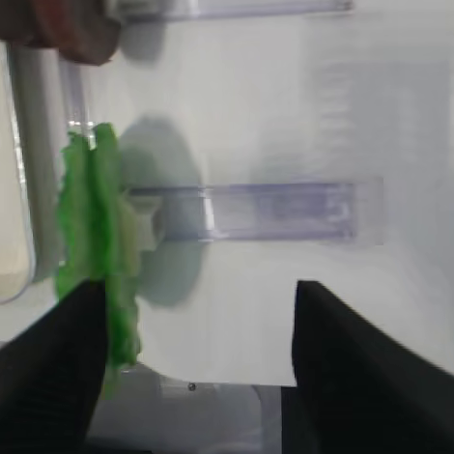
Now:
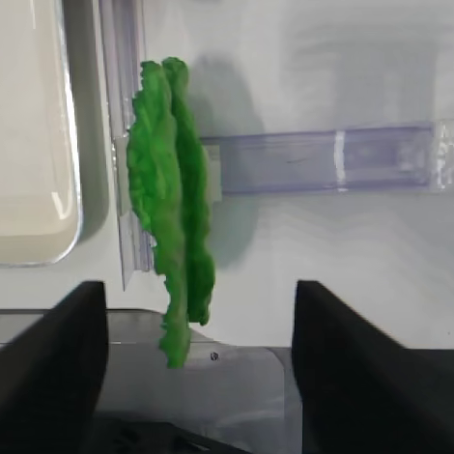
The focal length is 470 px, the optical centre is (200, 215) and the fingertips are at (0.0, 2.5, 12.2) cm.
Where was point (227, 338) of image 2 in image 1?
[176, 373]
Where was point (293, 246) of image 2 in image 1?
[231, 289]
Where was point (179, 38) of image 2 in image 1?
[121, 101]
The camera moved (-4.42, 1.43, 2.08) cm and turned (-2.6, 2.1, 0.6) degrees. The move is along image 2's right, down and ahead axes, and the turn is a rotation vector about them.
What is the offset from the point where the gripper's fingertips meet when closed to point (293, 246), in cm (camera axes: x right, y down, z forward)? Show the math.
Match in image 1: (231, 289)
Lens distortion: small
With the camera's turn undone = (231, 289) rotated by (2.6, -2.1, -0.6) degrees = (214, 267)
Disparity in x = 214 - 293 = -79 px
Pixels from centre = 214 - 200 = 14 px
Depth = (focal length * move right - pixels from centre * move ahead) / disparity = (470 * (-4.42) - 14 * 2.08) / (-79) = (-2077.4 - 29.12) / (-79) = -2106.52 / (-79) = 26.7 cm
Right of the camera = (x - centre x) * depth / focal length = (293 - 200) * 26.7 / 470 = 5.3 cm
Down from the camera = (y - centre y) * depth / focal length = (246 - 215) * 26.7 / 470 = 1.8 cm
Offset = (right, down, depth) - fingertips = (5.3, 1.8, 26.7) - (0.0, 2.5, 12.2) = (5.3, -0.7, 14.5) cm
Is that point where the fingertips would close? no
